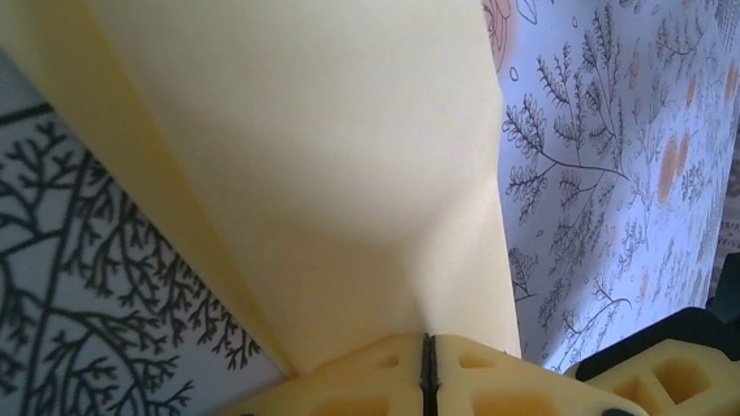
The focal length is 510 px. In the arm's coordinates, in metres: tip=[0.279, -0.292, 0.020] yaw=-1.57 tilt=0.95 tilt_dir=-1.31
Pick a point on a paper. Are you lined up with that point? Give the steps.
Paper: at (297, 94)
Where the gripper would land if lowered vertically: (396, 344)
Gap right in the picture: about -0.024 m
Gap up in the picture: about 0.050 m
Picture right, in the arm's axes = (cos(yaw), sin(yaw)) = (cos(-1.57), sin(-1.57)) = (0.001, -1.000)
Picture up, in the arm's axes = (-sin(yaw), cos(yaw)) = (1.000, 0.001)
Move = gap right * picture right + gap up * picture up = -0.024 * (0.001, -1.000) + 0.050 * (1.000, 0.001) = (0.050, 0.024) m
Target = tip + move = (0.279, -0.292) + (0.050, 0.024) = (0.329, -0.268) m
Distance to move = sqrt(0.050^2 + 0.024^2) = 0.055 m
Lined up (within 0.02 m)? 0.055 >= 0.02, so no
